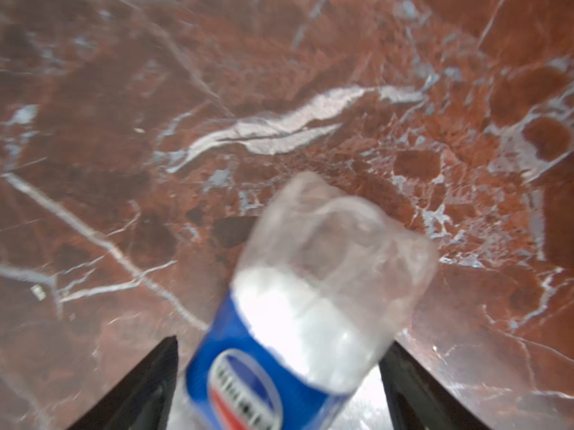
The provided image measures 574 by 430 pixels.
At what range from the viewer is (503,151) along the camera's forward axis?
111 mm

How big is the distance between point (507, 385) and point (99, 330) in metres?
0.216

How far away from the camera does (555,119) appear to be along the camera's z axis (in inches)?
4.28

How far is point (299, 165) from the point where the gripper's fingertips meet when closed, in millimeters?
77

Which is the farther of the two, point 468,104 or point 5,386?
point 5,386

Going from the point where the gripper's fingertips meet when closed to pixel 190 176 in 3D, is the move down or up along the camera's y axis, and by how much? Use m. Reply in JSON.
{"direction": "up", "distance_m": 0.069}

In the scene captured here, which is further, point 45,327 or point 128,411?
point 45,327

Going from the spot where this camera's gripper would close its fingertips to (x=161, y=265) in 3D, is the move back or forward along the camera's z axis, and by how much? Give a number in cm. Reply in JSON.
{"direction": "forward", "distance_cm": 3.2}

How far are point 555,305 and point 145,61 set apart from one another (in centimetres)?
22.3

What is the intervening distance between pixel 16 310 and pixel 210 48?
176mm

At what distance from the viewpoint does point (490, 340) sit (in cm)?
12.1

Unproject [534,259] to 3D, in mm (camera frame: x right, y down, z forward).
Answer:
(114, 19, 116)

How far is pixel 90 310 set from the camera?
0.432ft

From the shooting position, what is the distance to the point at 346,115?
0.113m

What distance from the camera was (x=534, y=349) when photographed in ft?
0.396

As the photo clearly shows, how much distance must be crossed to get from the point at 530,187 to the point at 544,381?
0.089 metres

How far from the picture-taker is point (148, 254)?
12.6 cm

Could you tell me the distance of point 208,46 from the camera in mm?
112

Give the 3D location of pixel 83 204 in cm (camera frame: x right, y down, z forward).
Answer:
(-10.9, -0.5, 12.5)

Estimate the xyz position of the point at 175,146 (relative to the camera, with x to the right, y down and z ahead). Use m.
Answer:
(-0.056, -0.032, 0.118)

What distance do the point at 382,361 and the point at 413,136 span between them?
0.090m

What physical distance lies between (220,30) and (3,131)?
127 mm

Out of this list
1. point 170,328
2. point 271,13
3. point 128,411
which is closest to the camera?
point 128,411

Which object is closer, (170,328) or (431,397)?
(431,397)

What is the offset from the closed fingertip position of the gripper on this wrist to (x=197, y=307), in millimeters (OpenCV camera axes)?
(-44, -4, 34)

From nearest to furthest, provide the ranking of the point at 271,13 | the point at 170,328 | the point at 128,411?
the point at 128,411
the point at 271,13
the point at 170,328

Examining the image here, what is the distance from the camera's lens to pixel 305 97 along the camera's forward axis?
0.370 feet
